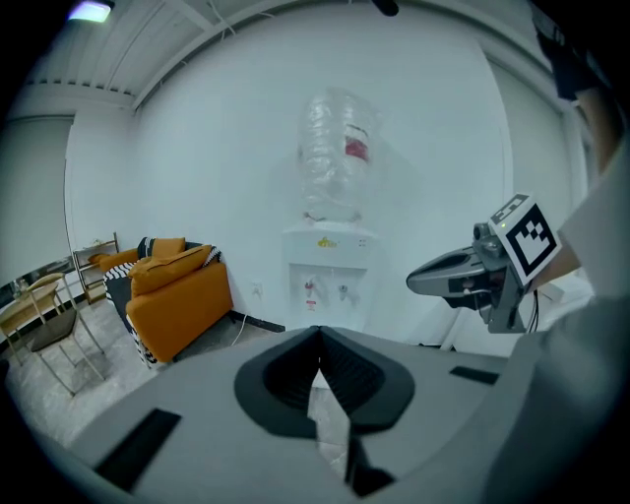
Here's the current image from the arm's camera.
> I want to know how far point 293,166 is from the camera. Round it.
70 cm
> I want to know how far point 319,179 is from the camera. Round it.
42 cm
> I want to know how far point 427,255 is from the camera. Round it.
67 cm
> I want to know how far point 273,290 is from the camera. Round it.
94 cm
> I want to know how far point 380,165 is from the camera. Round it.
61 cm
